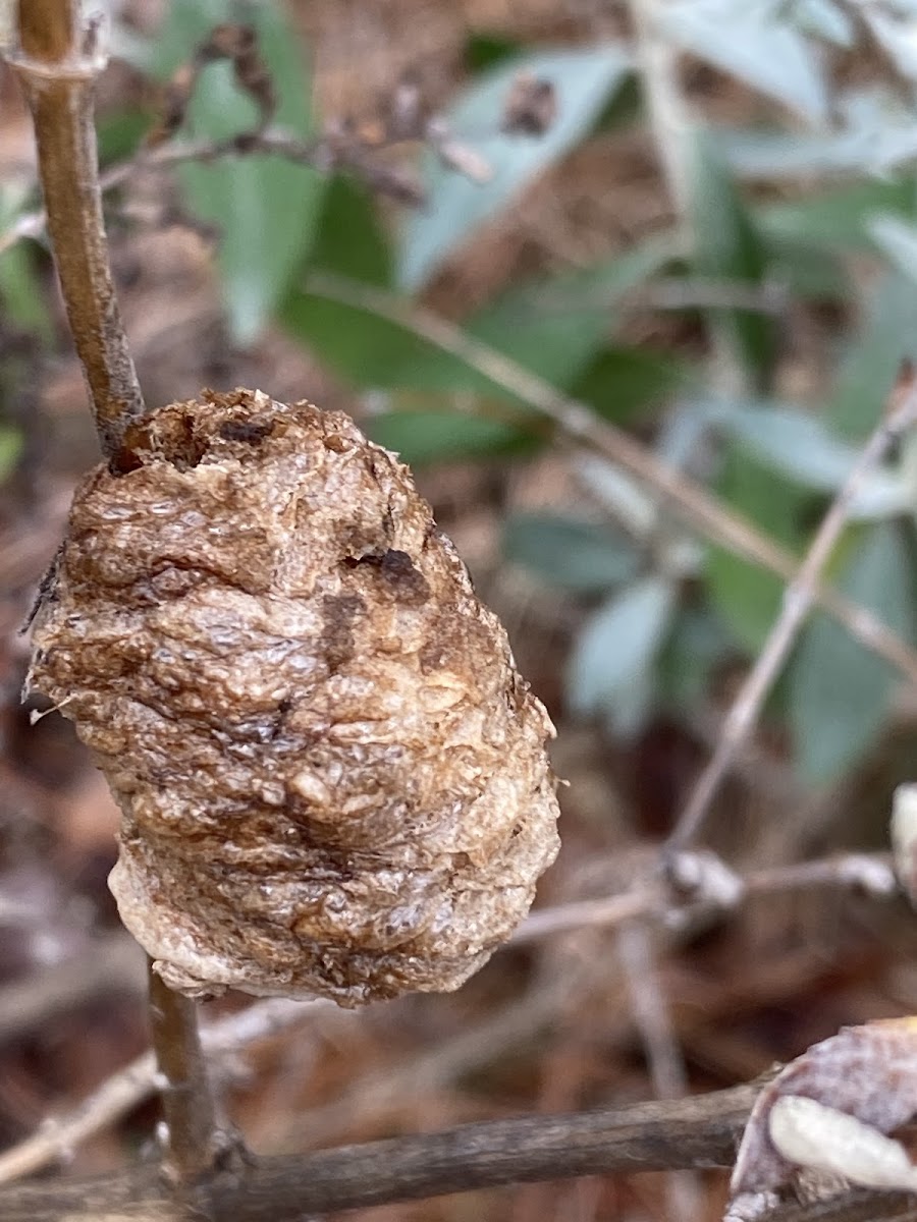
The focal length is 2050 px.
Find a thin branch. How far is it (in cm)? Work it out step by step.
Pixel: (710, 893)
Edges: (516, 930), (891, 864)
Size in the image = sqrt((891 - 516)**2 + (930 - 864)**2) = 381 px
Real size ~ 2.2 cm
Depth = focal length * real size / size in the image = 2050 * 2.2 / 381 = 11.8 cm
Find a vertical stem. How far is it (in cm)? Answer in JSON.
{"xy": [183, 1081], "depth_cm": 8.7}
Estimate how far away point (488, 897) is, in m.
0.077
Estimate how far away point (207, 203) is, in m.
0.138
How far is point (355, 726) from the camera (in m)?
0.074
